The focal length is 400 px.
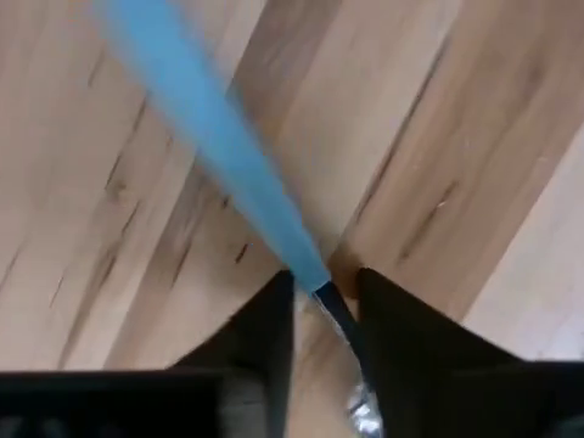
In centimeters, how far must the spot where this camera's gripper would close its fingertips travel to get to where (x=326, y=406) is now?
3.5

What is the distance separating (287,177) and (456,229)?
0.150 ft

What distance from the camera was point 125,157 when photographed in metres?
0.092

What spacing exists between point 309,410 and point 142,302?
0.055 metres

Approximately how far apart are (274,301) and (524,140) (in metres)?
0.073

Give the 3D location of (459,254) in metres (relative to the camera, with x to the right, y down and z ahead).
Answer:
(0.044, 0.009, 0.103)

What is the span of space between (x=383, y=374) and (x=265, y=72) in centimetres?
7.2

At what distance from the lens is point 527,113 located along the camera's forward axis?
0.096m

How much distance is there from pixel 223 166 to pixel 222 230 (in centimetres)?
1.6

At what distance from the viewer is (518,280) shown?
0.106 meters

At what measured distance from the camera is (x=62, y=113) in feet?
0.292

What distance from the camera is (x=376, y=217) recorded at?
100 mm

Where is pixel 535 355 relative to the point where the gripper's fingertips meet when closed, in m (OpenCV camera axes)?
(0.059, 0.020, 0.002)

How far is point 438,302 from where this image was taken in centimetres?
10.6

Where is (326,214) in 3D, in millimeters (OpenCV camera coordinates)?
(9, -1, 100)

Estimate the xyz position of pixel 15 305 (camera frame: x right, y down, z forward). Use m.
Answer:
(-0.072, 0.023, 0.101)

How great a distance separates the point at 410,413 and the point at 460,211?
0.053 metres

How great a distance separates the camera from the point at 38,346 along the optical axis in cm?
10.3

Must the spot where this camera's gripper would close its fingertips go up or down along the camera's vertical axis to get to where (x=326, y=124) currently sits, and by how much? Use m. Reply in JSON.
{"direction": "up", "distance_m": 0.041}

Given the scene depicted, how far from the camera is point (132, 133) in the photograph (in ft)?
0.298

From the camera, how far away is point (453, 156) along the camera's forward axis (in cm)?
9.8

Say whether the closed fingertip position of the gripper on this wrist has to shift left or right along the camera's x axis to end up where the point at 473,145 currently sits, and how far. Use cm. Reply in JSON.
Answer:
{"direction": "right", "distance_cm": 3.5}
